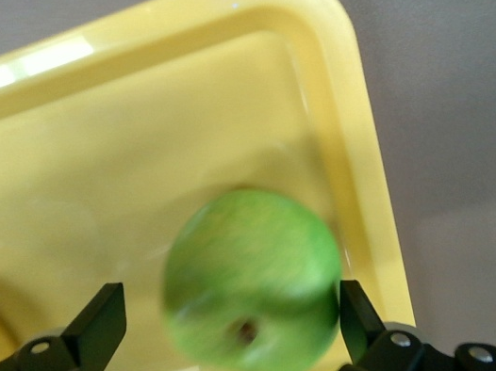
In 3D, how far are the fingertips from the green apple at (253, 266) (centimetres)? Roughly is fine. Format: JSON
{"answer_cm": 3}

